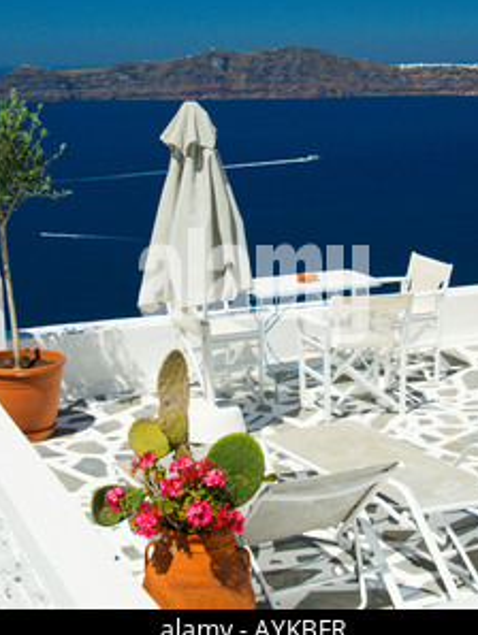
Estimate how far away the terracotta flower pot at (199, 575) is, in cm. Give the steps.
Edges: (143, 570), (250, 570)
True size: about 35.0 cm
Apparent size = 250 - 143 = 107 px
Focal length: about 1010 px
Distance = focal length * true size / apparent size = 1010 * 35.0 / 107 = 330.4 cm
